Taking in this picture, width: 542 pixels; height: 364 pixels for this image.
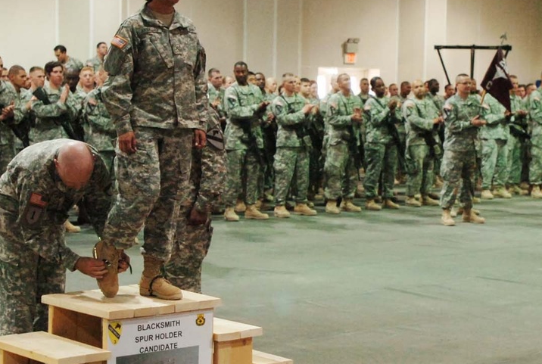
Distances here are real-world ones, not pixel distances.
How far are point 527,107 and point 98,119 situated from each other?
924cm

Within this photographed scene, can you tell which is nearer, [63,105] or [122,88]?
[122,88]

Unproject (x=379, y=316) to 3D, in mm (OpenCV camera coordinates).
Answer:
(779, 966, 7262)

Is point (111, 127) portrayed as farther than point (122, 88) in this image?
Yes

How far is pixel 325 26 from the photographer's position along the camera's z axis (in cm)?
2224

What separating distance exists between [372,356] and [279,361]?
1.04 metres

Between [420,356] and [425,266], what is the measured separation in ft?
11.4

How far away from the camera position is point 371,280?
28.9ft

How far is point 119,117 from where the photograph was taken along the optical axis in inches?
201

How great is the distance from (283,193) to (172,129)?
848cm

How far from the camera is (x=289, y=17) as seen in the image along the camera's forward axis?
21.1 meters

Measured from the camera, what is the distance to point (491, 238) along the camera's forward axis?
11.7 m

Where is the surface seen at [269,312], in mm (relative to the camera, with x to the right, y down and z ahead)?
(-8, 950, 7343)

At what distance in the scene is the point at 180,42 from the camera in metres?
5.31

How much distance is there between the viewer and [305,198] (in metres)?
14.0

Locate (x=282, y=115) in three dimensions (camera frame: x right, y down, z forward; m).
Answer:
(0.16, -0.89, 13.50)

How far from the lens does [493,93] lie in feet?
49.3

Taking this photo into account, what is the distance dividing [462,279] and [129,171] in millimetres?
4559

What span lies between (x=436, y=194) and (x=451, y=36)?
30.5 feet

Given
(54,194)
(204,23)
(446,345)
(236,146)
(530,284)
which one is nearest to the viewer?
(54,194)

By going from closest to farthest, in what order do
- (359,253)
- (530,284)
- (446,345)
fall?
(446,345) < (530,284) < (359,253)

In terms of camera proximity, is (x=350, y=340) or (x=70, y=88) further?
(x=70, y=88)

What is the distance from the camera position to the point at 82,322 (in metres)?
4.95
